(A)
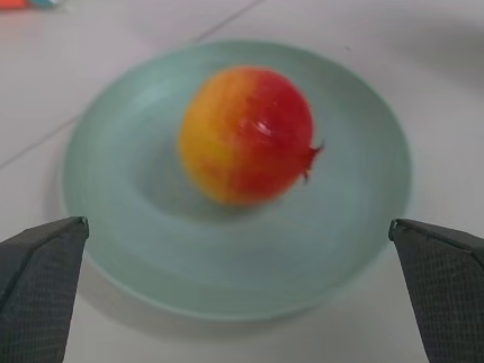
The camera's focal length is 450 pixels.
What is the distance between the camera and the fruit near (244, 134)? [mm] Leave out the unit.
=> 211
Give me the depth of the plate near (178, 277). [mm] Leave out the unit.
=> 219
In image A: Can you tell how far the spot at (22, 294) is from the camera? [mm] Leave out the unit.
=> 65
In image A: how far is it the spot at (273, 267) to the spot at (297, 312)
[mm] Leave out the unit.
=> 25
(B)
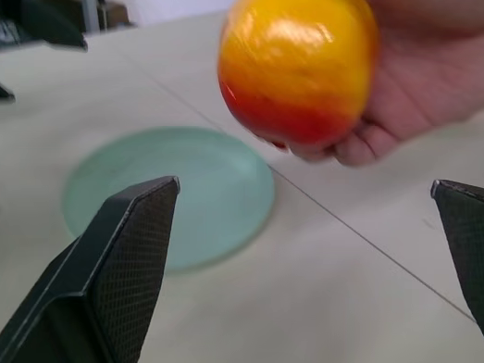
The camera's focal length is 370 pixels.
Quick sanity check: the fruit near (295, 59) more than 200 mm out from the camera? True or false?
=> False
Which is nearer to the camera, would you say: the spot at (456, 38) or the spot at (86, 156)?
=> spot at (456, 38)
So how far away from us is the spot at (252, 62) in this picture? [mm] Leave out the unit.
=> 127
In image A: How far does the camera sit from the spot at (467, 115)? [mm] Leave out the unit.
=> 296
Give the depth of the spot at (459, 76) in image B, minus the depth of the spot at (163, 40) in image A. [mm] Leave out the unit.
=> -180
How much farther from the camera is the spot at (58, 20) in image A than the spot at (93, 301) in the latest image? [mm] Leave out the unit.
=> 301
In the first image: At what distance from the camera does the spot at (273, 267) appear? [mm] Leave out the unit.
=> 224
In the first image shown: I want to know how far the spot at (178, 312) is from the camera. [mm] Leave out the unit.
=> 201
